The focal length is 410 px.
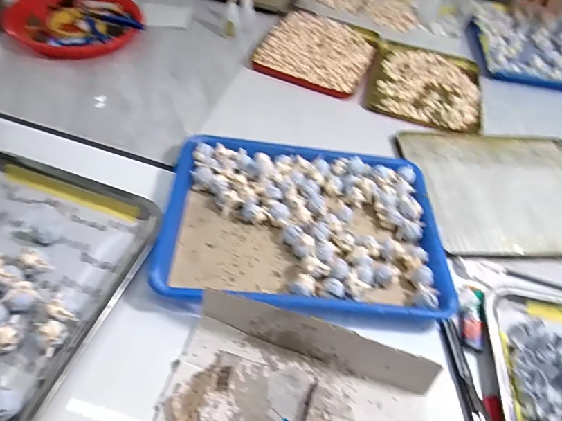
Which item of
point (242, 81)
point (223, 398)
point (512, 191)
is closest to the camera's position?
point (223, 398)

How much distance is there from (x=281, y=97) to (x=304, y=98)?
39 mm

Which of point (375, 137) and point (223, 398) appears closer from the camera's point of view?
point (223, 398)

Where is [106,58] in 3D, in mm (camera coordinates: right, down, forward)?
(-286, -249, 679)

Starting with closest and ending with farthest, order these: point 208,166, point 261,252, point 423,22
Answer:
point 261,252, point 208,166, point 423,22

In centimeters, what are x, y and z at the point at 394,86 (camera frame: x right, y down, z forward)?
(20.0, -21.8, 73.2)

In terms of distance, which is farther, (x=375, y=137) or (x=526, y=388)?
(x=375, y=137)

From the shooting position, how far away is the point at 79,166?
1.759 feet

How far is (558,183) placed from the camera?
60.7cm

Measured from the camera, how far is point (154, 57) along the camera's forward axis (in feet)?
2.24

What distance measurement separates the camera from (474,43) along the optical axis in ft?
2.75

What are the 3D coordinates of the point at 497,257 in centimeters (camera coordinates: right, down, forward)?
(27.0, 5.8, 51.8)

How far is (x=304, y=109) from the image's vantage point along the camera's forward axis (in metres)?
0.68

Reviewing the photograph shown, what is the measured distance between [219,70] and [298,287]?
42.6 centimetres

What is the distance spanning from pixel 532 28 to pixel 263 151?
743 millimetres

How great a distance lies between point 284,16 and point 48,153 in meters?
0.52

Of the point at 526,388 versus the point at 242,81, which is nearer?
the point at 526,388

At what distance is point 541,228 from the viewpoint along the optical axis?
0.55 metres

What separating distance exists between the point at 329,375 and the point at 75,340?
9.49 inches

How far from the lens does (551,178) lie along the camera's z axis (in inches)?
24.07

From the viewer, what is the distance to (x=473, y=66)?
788mm

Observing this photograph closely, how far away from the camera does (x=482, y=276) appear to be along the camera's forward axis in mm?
497

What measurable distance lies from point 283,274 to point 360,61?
45.7cm
